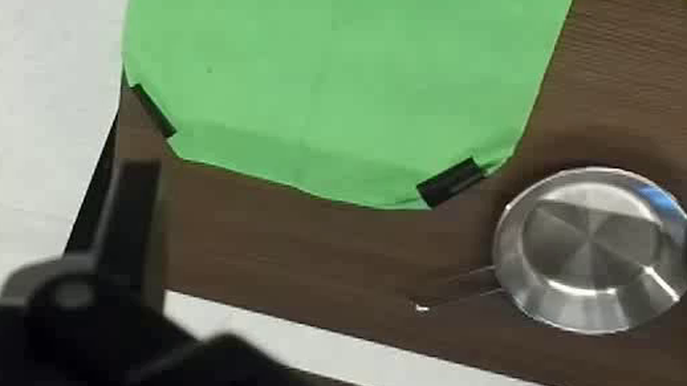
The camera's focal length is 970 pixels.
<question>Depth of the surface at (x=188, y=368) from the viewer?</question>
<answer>About 3.7 inches.</answer>
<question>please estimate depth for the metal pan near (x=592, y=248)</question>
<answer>About 27.8 inches.</answer>
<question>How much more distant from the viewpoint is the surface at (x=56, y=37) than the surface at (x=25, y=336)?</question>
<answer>About 54.4 inches.</answer>
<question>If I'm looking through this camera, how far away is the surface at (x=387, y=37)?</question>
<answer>About 26.1 inches.</answer>
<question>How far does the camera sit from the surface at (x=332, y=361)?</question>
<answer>About 58.4 inches.</answer>
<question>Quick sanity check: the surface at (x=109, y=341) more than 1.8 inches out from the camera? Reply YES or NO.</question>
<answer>YES.</answer>
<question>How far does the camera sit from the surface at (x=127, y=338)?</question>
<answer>About 4.2 inches.</answer>
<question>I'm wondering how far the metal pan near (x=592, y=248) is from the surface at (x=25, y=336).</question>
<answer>About 24.8 inches.</answer>
